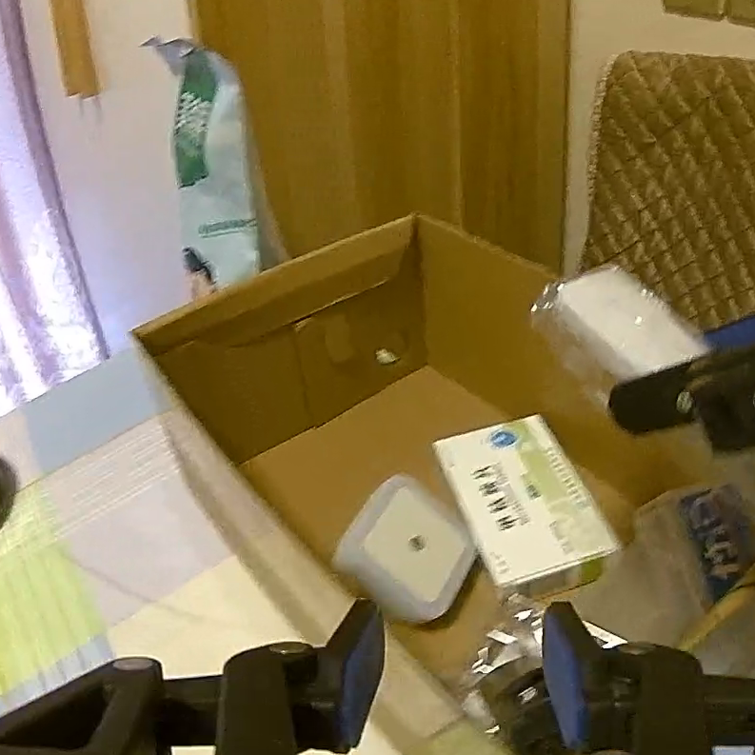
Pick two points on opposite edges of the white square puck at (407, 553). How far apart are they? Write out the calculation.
Physical size ≈ 6.8 cm
Edges: (359, 511), (458, 599)
Size in the image = sqrt((458 - 359)^2 + (599 - 511)^2) = 132 px
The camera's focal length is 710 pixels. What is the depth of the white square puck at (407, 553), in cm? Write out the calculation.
Distance from the camera = focal length * physical size / size in the image = 710 * 6.8 / 132 = 36.6 cm
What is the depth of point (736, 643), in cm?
25.3
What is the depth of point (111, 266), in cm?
103.9
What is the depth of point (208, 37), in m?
0.506
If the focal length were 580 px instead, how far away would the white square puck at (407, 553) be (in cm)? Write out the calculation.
Distance from the camera = focal length * physical size / size in the image = 580 * 6.8 / 132 = 29.9 cm
